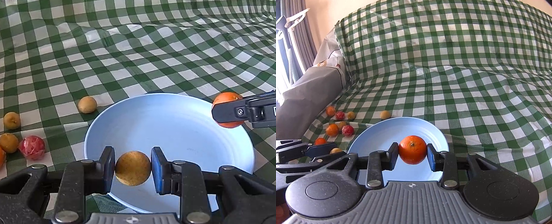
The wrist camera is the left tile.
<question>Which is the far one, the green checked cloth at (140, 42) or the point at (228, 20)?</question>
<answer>point at (228, 20)</answer>
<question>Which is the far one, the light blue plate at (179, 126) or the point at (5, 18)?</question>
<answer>point at (5, 18)</answer>
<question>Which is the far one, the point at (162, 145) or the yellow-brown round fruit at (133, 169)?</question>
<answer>point at (162, 145)</answer>
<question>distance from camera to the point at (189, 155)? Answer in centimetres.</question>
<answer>26.3</answer>
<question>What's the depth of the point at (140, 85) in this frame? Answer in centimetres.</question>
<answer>39.6</answer>
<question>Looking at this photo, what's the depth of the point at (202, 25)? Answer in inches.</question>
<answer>24.8</answer>
